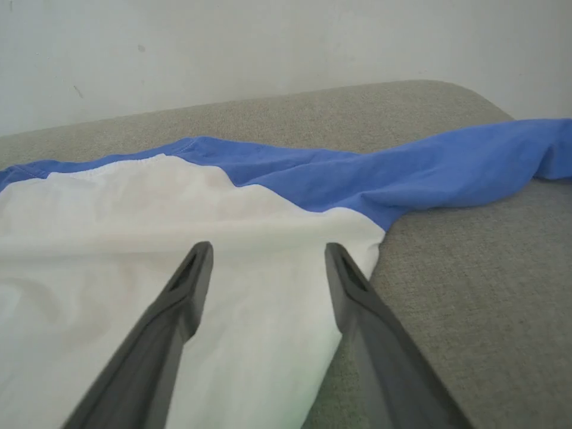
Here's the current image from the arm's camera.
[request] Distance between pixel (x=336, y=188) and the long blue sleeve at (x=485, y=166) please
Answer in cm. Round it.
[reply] ~10 cm
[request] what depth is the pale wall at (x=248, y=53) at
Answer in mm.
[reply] ~438 mm
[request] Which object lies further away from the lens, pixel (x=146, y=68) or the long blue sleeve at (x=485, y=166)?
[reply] Pixel (x=146, y=68)
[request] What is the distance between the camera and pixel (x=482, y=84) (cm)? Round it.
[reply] ~52 cm
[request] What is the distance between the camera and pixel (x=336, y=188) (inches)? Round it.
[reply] ~8 in
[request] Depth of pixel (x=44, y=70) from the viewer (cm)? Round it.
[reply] ~41 cm
